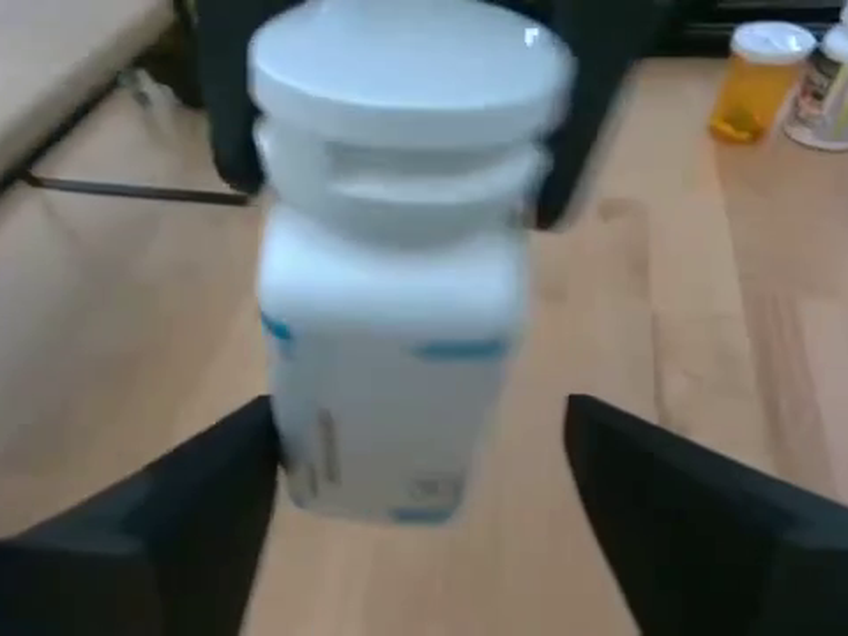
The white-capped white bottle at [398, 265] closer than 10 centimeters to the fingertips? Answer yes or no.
Yes

